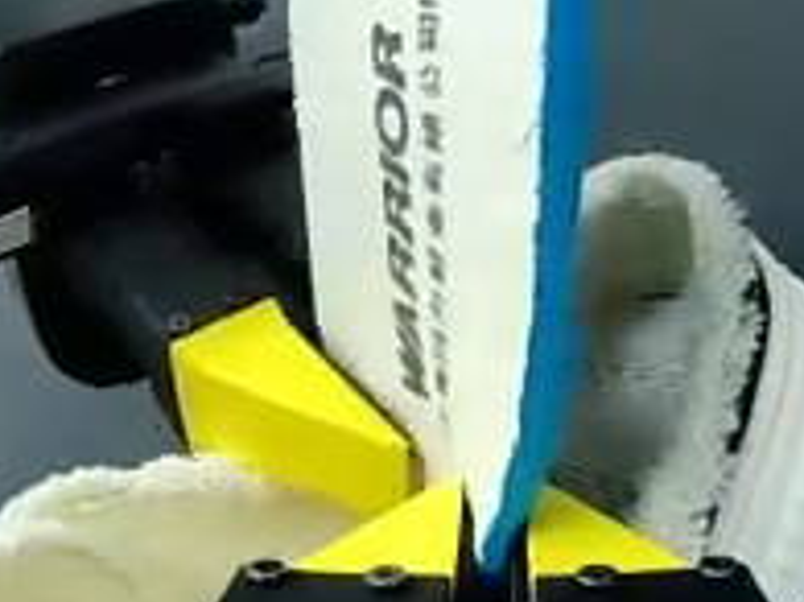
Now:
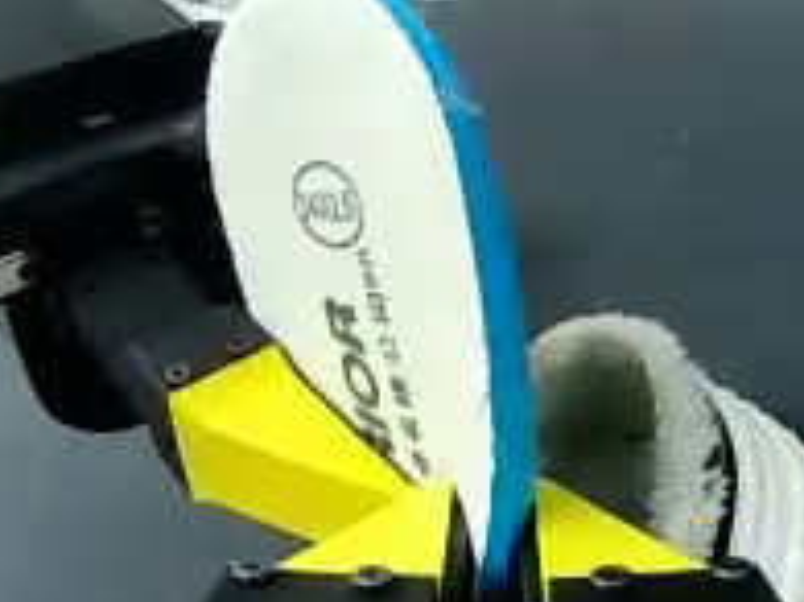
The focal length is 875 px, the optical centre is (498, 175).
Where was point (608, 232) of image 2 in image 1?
[636, 107]
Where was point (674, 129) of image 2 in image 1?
[705, 15]
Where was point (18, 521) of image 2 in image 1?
[14, 401]
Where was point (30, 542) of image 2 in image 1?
[25, 420]
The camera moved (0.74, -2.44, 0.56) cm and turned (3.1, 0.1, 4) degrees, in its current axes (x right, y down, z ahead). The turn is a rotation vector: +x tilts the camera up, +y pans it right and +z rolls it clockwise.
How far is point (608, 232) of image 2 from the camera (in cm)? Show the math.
In image 1: (636, 107)
Lens distortion: small
With the camera's turn undone = (636, 107) rotated by (-3.1, -0.1, -4) degrees = (631, 145)
Shift in y = 145 - 232 = -87 px
Pixels from centre = 145 - 175 = -30 px
Depth = (focal length * move down - pixels from centre * move ahead) / shift = (875 * (-2.44) - (-30) * 0.56) / (-87) = (-2135 - (-16.8)) / (-87) = -2118.2 / (-87) = 24.3 cm
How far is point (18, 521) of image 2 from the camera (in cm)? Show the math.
In image 1: (14, 401)
Lens distortion: too large to triangulate
Estimated depth ~ 37.1 cm
